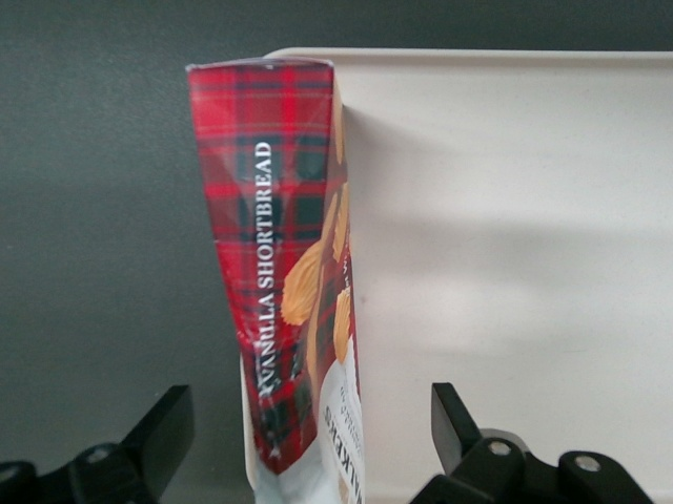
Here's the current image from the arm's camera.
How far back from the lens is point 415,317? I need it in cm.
23.7

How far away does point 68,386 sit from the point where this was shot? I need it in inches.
9.8

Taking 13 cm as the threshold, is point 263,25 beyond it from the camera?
yes

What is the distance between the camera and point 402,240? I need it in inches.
9.0

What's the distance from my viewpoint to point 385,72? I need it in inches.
8.2

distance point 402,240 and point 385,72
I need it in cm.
8.9

